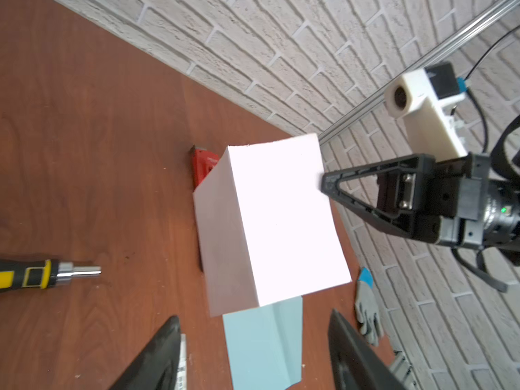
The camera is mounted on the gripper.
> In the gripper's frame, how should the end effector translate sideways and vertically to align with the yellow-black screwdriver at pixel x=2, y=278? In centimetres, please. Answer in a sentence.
To line the gripper up with the yellow-black screwdriver at pixel x=2, y=278 in its own frame, it should move 21.0 centimetres left and 5.9 centimetres down.
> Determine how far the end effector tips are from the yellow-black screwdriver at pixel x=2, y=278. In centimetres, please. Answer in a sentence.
The gap between the jaw tips and the yellow-black screwdriver at pixel x=2, y=278 is about 23.4 centimetres.
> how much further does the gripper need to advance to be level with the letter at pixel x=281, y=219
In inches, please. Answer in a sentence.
Looking down the gripper's axis, the fingertips are behind the letter at pixel x=281, y=219 by 4.1 inches.
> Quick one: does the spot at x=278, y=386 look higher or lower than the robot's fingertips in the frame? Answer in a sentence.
The spot at x=278, y=386 is lower in the frame.
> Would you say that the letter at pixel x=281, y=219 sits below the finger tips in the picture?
No.
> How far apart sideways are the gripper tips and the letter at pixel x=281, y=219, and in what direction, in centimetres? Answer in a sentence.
Measured left/right from the fingertips, the letter at pixel x=281, y=219 sits 2.4 centimetres right.
